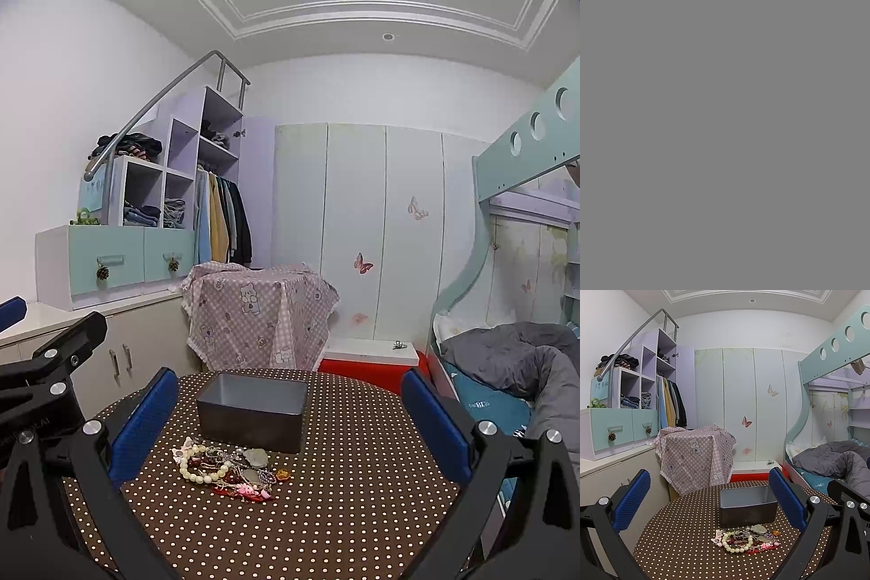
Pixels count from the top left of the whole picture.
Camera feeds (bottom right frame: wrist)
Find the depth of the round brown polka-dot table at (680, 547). about 240 mm
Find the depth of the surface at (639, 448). about 932 mm
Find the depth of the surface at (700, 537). about 276 mm
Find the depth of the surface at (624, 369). about 776 mm
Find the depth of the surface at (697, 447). about 1102 mm
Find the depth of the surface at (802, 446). about 1640 mm
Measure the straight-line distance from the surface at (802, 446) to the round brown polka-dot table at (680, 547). about 1742 mm
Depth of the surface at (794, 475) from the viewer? about 1409 mm
